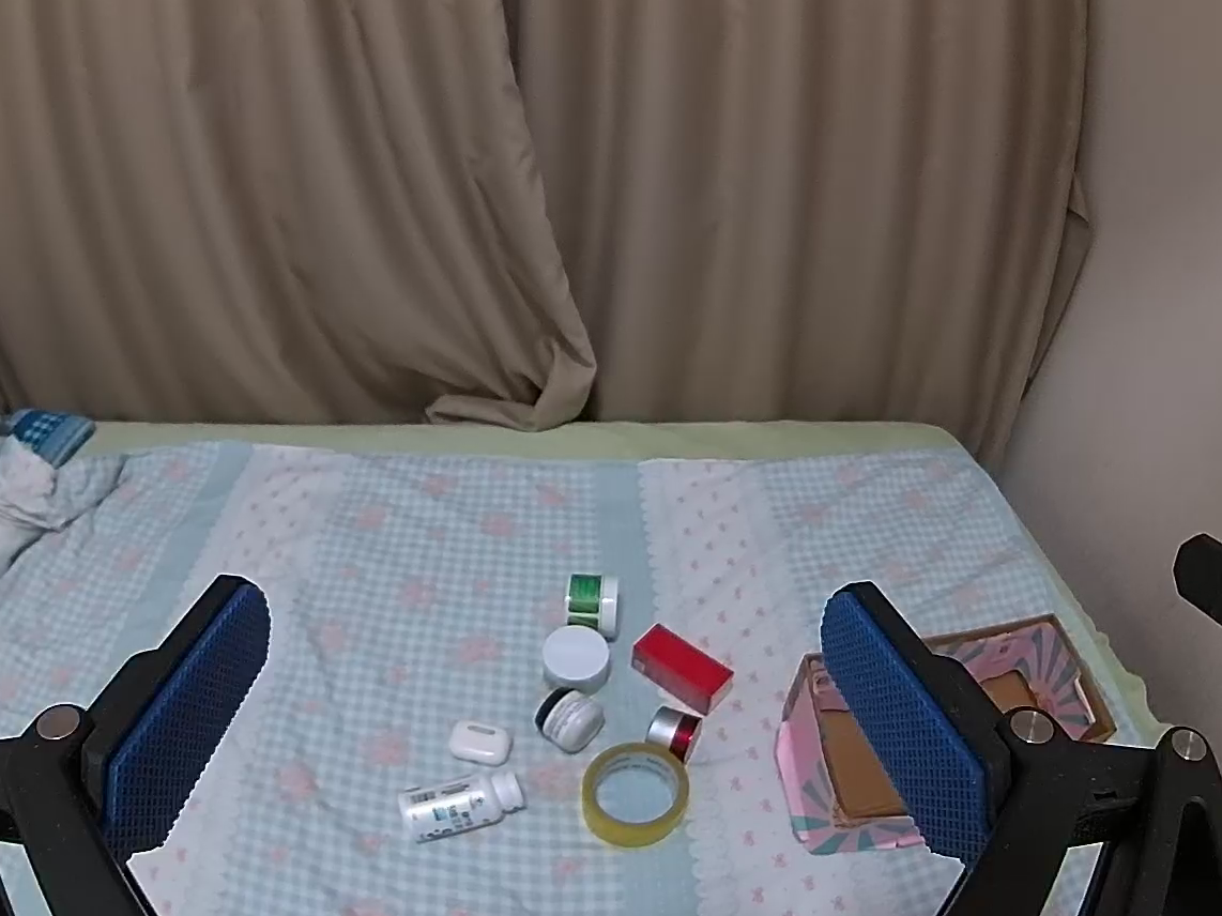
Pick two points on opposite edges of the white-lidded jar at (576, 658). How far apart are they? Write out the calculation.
Physical size: about 7.8 cm
Endpoints: (541, 652), (611, 664)
Size in the image = sqrt((611 - 541)^2 + (664 - 652)^2) = 71 px
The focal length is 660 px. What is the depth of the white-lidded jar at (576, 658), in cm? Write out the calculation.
Depth = focal length * physical size / size in the image = 660 * 7.8 / 71 = 72.5 cm
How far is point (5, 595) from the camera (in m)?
0.731
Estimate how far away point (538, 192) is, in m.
0.851
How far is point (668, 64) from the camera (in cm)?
82.6
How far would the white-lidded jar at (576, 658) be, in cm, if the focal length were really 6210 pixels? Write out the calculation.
Depth = focal length * physical size / size in the image = 6210 * 7.8 / 71 = 682.2 cm
